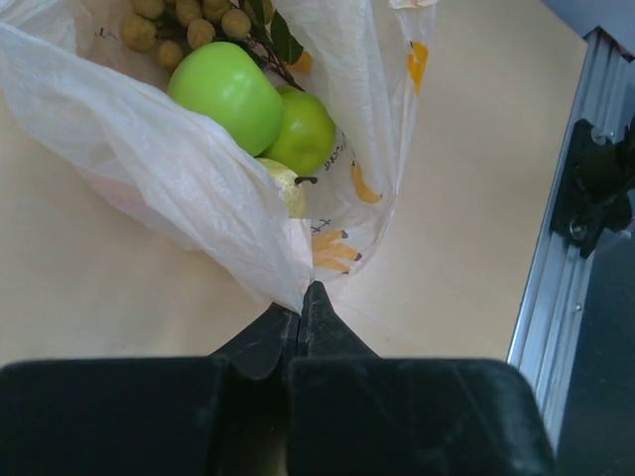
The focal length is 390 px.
**Please determine whether point (613, 460) is closer to the camera than point (535, 67).**
Yep

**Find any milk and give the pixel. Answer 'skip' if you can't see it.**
skip

**fruits visible?**
Yep

**Is point (227, 27) or is point (420, 224) the farther one from the camera?**
Point (420, 224)

